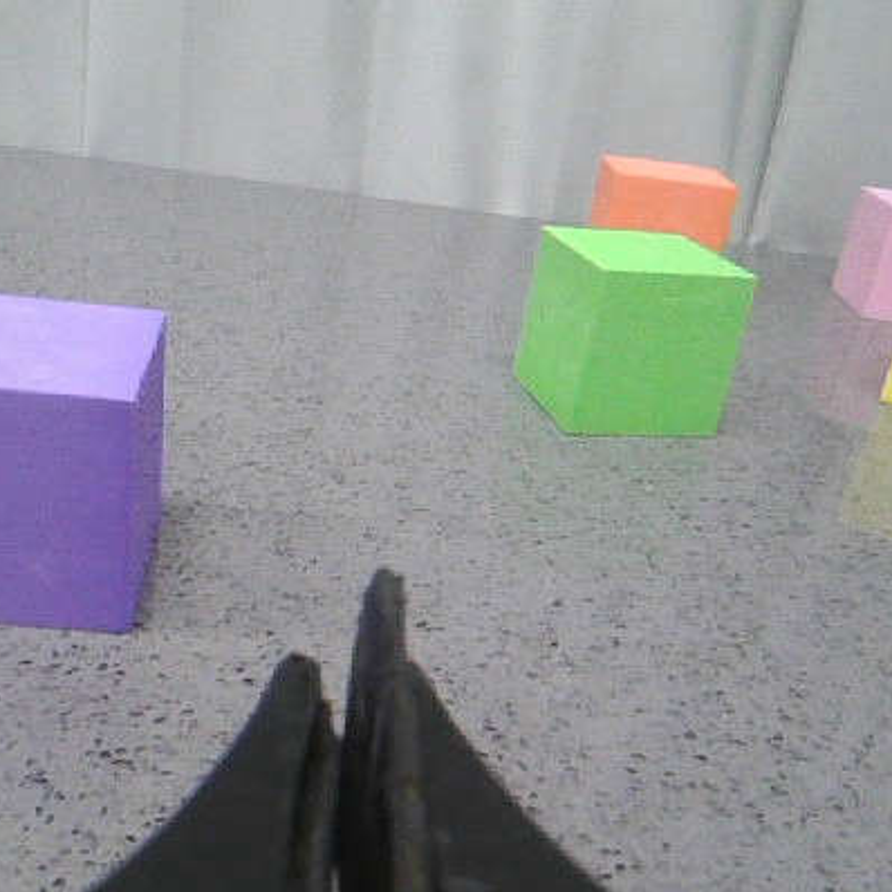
Input: Judging by the image, how wide do you think the green cube seen at (635, 326) is?
(A) 158 mm
(B) 79 mm
Output: B
Input: How far does the green cube seen at (635, 326) lie from the point of view of this shot?
(A) 696 mm
(B) 386 mm
Output: B
Input: Measure how far the green cube seen at (635, 326) and the purple cube seen at (7, 413) are from each other.
(A) 851 mm
(B) 446 mm
(C) 1624 mm
(D) 234 mm
Output: D
